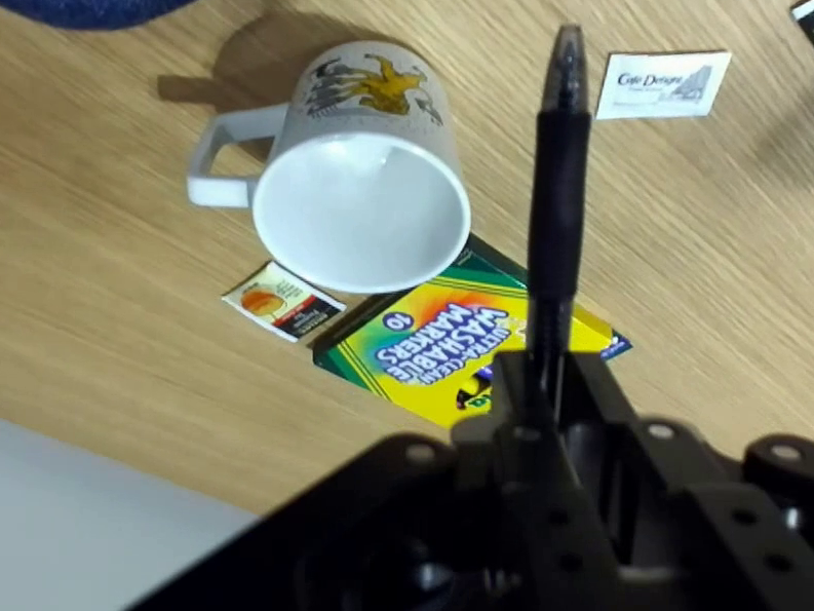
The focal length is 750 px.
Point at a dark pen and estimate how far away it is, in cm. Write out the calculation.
Location: (565, 115)
Opposite edges: (531, 221), (583, 224)
Size in pixels = sqrt((583 - 531)^2 + (224 - 221)^2) = 52 px
Real size ≈ 1.1 cm
Depth = focal length * real size / size in pixels = 750 * 1.1 / 52 = 15.9 cm
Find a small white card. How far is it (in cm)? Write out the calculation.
Location: (656, 84)
Opposite edges: (603, 86), (720, 84)
Size in pixels = sqrt((720 - 603)^2 + (86 - 84)^2) = 117 px
Real size ≈ 5.6 cm
Depth = focal length * real size / size in pixels = 750 * 5.6 / 117 = 35.9 cm
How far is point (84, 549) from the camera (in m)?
0.662
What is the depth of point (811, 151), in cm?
39.6
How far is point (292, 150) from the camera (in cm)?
30.6
